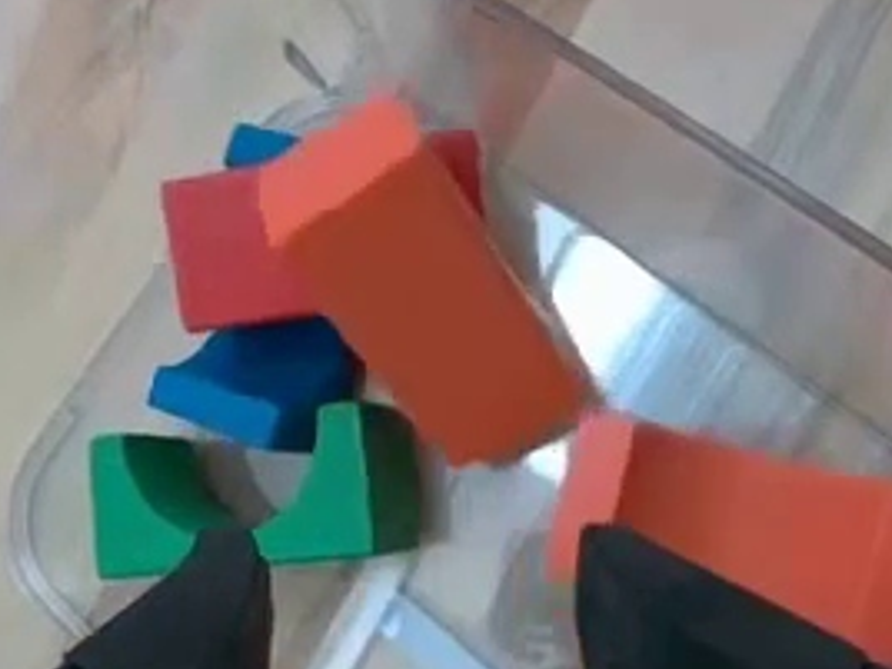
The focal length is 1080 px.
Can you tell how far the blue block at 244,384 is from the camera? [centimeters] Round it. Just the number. 21
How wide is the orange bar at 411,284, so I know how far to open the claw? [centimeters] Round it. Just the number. 3
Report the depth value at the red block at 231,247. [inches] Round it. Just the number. 8
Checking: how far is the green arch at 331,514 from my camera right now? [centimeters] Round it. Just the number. 21
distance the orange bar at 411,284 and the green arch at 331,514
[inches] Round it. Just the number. 2
